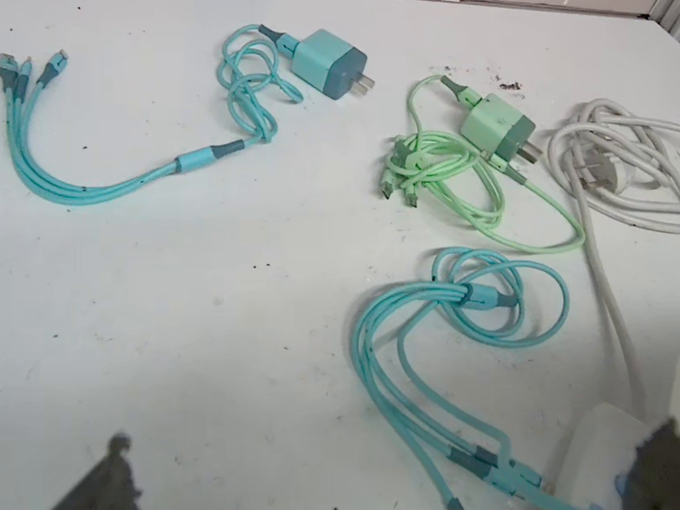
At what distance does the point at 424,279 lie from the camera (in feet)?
1.170

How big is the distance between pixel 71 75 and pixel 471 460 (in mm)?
327

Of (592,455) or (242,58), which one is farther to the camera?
(242,58)

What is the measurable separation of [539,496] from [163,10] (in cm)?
40.8

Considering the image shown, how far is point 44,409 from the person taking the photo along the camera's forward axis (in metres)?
0.266

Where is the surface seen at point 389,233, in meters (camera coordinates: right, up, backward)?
(0.032, 0.015, -0.375)

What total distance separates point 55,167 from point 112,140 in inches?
1.44

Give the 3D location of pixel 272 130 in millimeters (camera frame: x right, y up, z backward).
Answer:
(-46, 82, -403)

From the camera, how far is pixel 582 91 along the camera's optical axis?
0.558 metres

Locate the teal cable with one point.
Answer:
(455, 321)

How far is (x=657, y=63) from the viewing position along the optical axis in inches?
25.35

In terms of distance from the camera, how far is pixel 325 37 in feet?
1.454

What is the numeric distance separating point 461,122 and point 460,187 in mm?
79

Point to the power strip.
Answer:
(593,447)

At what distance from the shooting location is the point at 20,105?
357mm

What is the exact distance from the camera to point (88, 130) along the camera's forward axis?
0.364 meters

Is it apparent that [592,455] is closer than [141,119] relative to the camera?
Yes

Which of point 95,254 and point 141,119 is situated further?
point 141,119

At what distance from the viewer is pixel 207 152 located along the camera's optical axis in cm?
36.3
